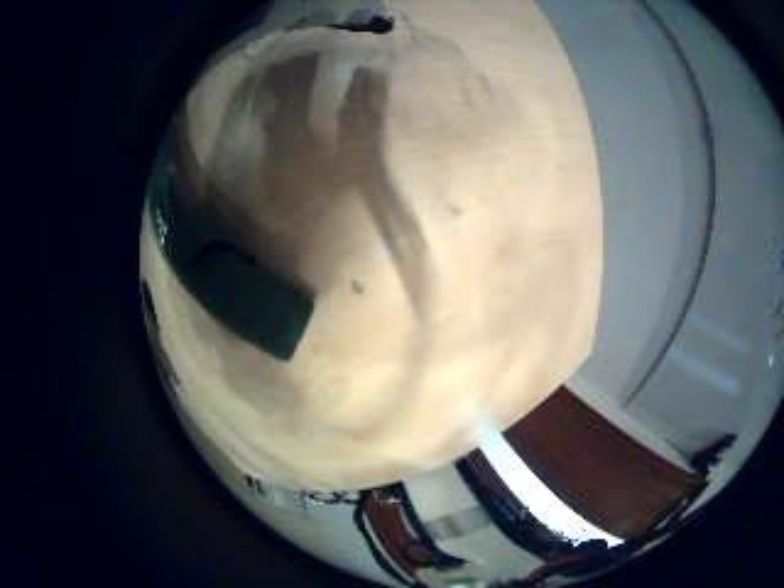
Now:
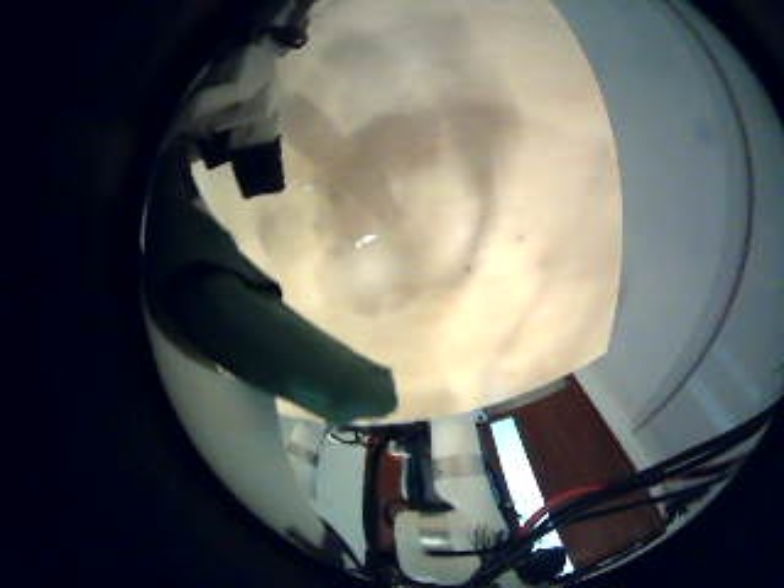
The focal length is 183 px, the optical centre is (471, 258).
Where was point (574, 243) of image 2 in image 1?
[549, 212]
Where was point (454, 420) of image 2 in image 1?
[432, 476]
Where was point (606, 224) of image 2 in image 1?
[584, 181]
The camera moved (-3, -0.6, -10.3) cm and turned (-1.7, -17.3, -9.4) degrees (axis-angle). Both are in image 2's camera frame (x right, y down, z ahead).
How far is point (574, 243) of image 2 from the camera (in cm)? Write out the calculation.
Same point in image 1: (549, 212)
Lens distortion: too large to triangulate
Depth by eye ≈ 20.1 cm
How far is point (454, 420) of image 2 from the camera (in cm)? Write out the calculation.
Same point in image 1: (432, 476)
Lens distortion: too large to triangulate
Depth by eye ≈ 29.2 cm
